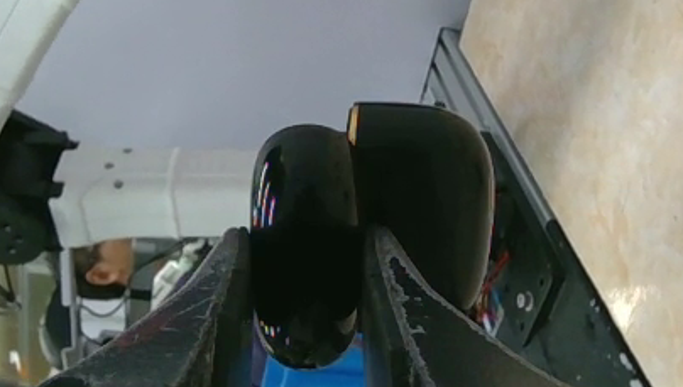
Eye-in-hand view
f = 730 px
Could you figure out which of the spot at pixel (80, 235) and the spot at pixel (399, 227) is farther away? Of the spot at pixel (80, 235) and the spot at pixel (399, 227), the more distant from the viewpoint is the spot at pixel (80, 235).
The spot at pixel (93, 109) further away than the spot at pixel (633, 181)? yes
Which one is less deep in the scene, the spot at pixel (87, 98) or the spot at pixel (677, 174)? In the depth comparison of the spot at pixel (87, 98) and the spot at pixel (677, 174), the closer one is the spot at pixel (677, 174).
